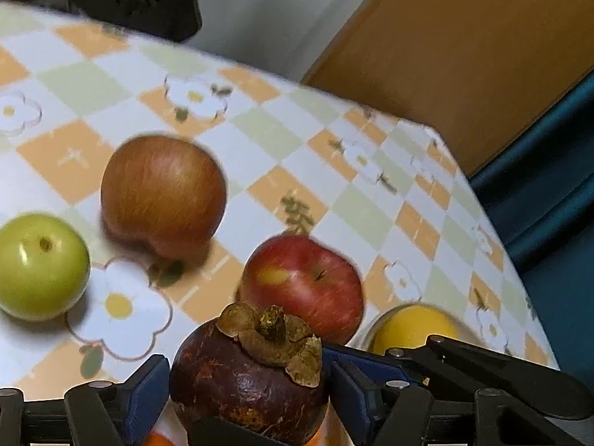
Which direction, right or left as seen in the image, should the brown fruit at column 161, row 189 be nudged to get it closer to the green apple at column 37, row 259?
left
If a ripple spread out evenly in all directions from the camera, which object would it pass second, the green apple at column 37, row 259 or the lemon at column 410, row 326?
the lemon
Would cropping away the right half of this picture keep the lemon in view?
no
After a horizontal flip of the picture, which one should I tell a viewer is the rightmost, the brown-red apple at column 292, row 272 or the lemon?
the brown-red apple
Tearing strips off a print of this image starting at its top, which of the green apple at column 37, row 259 or the lemon is torn away first?
the green apple
Moving at the same steady speed straight from the camera, which could the gripper reach last, the lemon or the green apple at column 37, row 259?
the lemon
